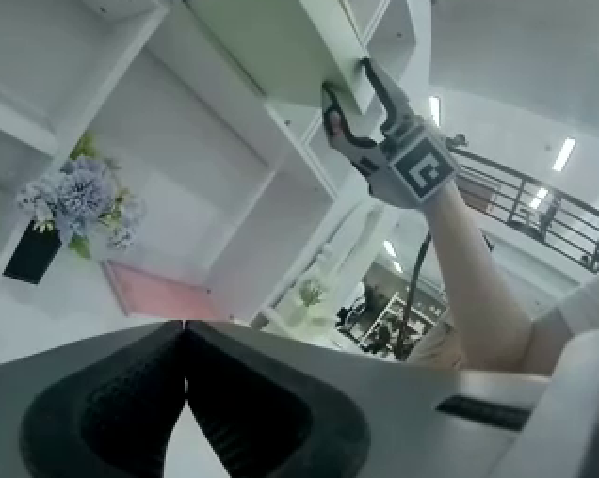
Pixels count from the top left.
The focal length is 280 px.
- The surface at (6, 198) farther than the box seen at (274, 21) by (cm)? Just the number.
= 5.2
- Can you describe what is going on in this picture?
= The view is tilted and shows white shelving with artificial-looking bluish-purple flowers in a dark pot on the left. A person's arm reaches in from the right, with a gripper-like device bearing a black and white square marker at the hand, up against a pale green panel. More of the room is visible in the background, including a railing and ceiling lights.
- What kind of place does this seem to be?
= It looks like a bright indoor room with white shelving and strip lights on the ceiling.
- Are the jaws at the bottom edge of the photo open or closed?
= The jaws look closed, with their tips meeting.
